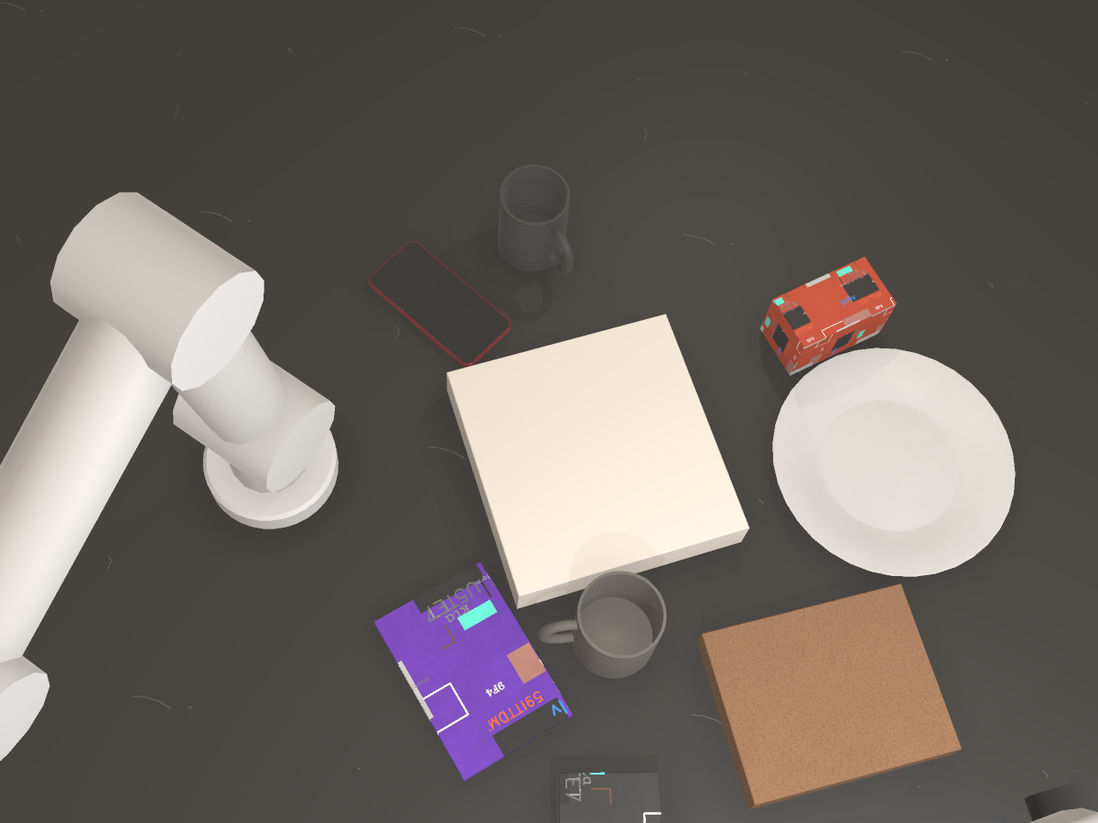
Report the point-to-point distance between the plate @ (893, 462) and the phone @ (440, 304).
1.7 ft

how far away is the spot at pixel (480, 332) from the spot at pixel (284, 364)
0.7 ft

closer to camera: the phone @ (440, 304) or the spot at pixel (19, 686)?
the spot at pixel (19, 686)

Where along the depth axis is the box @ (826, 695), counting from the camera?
4.6 ft

